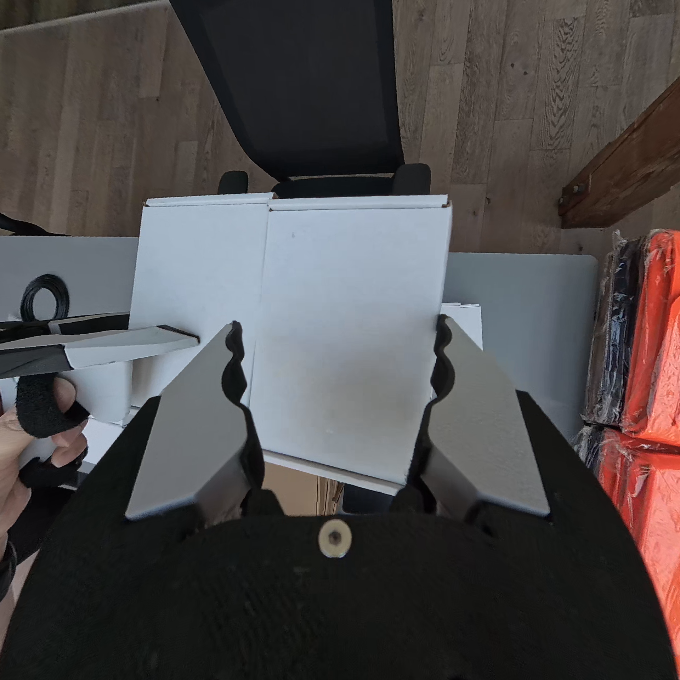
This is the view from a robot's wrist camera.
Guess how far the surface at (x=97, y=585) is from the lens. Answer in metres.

0.048 m

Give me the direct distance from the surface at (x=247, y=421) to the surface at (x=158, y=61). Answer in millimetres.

2753 mm

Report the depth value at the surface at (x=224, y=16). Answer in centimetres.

59.0 cm

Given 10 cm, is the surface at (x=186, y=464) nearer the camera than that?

yes

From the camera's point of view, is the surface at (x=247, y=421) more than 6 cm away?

yes

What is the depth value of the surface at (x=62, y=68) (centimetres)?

201.1 cm

